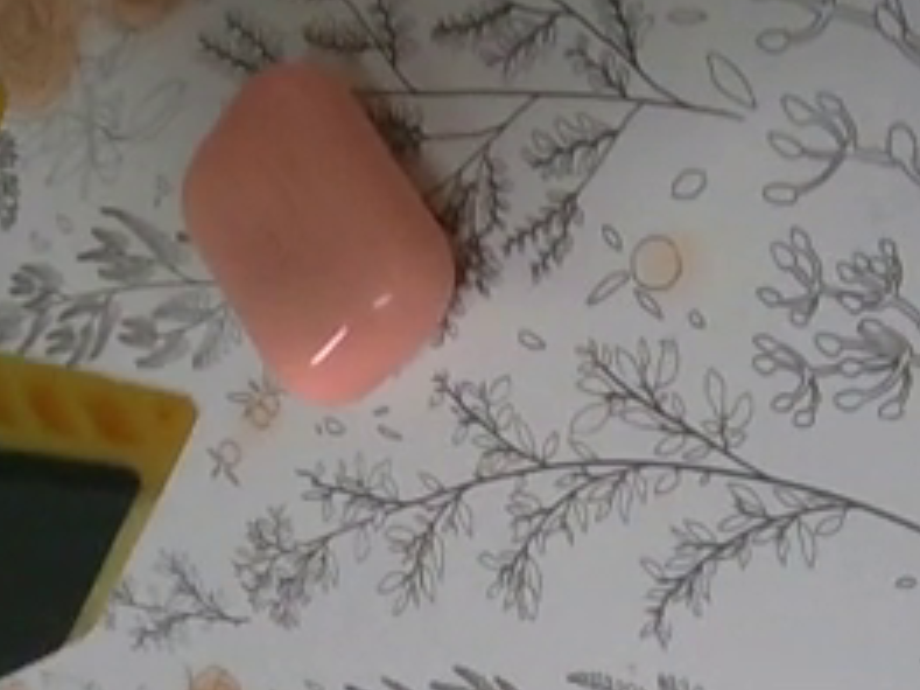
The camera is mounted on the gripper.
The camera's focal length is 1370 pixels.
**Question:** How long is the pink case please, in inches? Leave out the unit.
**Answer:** 2.3

